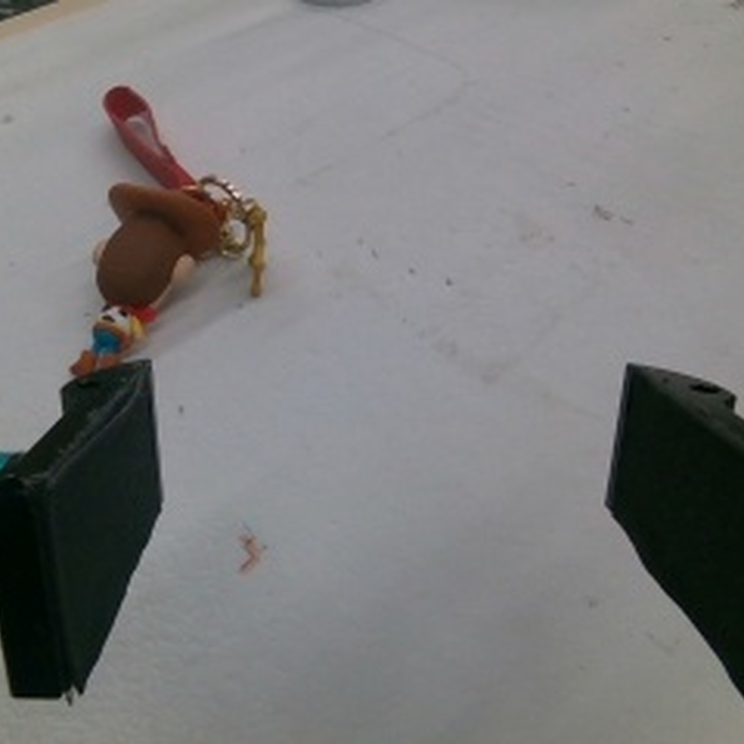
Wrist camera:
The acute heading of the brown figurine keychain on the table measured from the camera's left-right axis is 80 deg.
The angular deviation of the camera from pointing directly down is 40 deg.
